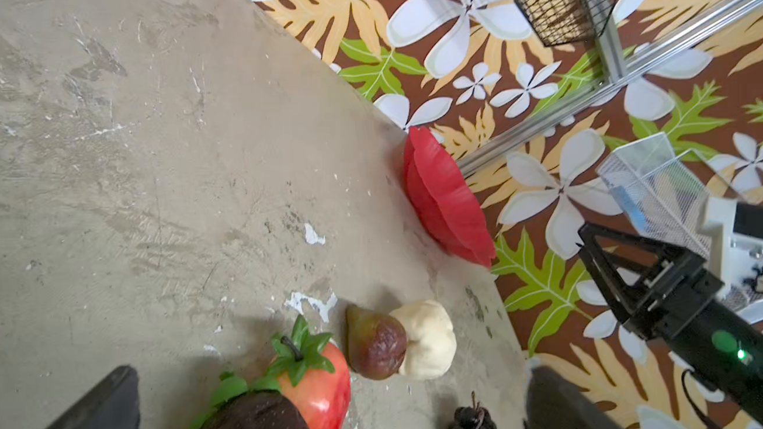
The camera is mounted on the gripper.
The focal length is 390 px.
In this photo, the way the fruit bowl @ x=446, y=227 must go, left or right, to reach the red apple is left.
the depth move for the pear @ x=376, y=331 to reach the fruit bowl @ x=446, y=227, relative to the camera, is farther
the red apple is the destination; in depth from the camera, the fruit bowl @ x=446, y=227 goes closer
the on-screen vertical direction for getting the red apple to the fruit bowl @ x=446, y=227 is up
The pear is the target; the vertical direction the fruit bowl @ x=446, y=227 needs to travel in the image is down.
